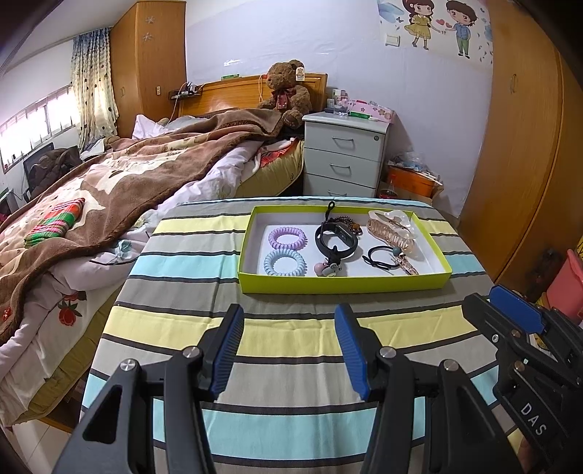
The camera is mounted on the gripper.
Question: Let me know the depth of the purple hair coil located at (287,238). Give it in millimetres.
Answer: It's roughly 342 mm from the lens.

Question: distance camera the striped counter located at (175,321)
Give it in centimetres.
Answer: Depth: 22.8 cm.

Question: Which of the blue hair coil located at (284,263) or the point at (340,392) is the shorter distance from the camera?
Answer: Going with the point at (340,392).

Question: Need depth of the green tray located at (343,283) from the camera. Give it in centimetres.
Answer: Roughly 24.7 cm.

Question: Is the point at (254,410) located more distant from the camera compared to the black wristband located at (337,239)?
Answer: no

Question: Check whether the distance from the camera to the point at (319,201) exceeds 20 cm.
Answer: yes

